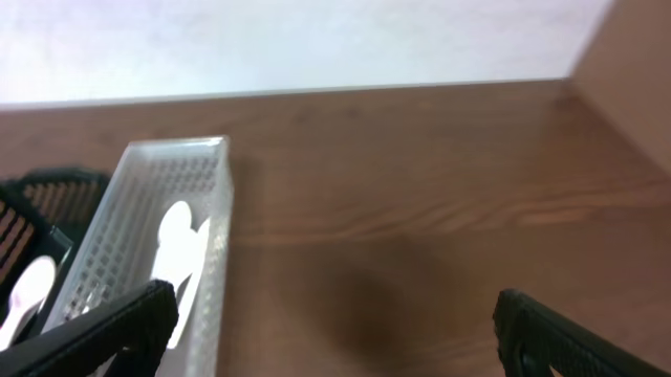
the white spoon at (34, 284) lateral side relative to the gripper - left
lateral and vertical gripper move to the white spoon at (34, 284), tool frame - left: 12.6 inches, then down: 6.8 inches
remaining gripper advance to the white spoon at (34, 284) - 8.3 inches
